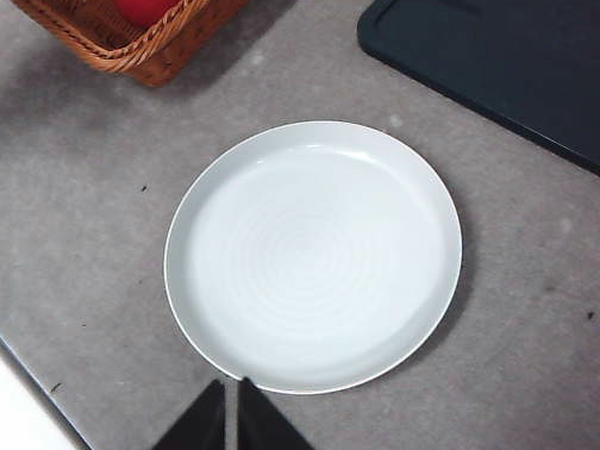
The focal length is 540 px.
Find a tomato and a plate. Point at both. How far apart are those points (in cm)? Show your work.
Tomato: at (143, 4), depth ≈ 42.9 cm
Plate: at (312, 257), depth ≈ 34.9 cm
Offset across the image ≈ 23.7 cm
Depth offset = 42.9 - 34.9 = 8.0 cm
Straight-line distance = √(offset across the image² + depth offset²) = √(23.7² + 8.0²) = 25.0 cm
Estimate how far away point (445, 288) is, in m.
0.306
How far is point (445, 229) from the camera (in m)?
0.322
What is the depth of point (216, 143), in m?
0.409
